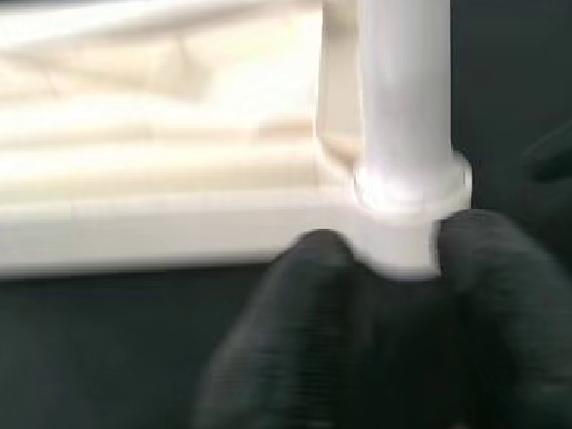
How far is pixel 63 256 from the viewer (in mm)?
303

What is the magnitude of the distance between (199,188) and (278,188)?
0.041 metres

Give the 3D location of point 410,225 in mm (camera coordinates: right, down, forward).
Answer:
(56, 5, 264)

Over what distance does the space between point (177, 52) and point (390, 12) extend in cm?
26.0

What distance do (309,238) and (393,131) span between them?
172mm

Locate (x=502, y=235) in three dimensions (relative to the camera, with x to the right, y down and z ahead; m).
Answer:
(0.029, 0.003, 0.080)

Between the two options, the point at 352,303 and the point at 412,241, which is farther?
the point at 412,241

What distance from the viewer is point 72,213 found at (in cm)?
29.4

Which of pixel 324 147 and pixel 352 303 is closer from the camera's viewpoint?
pixel 352 303

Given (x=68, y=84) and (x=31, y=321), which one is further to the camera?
(x=68, y=84)

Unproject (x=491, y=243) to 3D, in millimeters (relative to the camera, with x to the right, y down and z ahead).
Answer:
(27, 4, 77)

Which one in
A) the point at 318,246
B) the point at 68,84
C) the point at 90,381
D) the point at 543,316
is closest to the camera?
the point at 543,316

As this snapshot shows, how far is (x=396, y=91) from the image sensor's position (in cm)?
24.5

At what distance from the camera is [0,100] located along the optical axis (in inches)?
16.63

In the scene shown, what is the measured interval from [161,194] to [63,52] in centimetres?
22.6

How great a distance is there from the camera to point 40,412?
9.70 inches

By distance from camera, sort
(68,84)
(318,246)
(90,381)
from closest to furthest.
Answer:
1. (318,246)
2. (90,381)
3. (68,84)

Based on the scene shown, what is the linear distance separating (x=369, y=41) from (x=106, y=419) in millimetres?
179

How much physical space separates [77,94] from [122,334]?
206 millimetres

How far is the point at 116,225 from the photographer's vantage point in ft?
0.970

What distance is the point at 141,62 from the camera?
1.469ft

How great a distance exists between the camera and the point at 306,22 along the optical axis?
461 mm

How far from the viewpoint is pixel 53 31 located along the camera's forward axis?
50.2cm
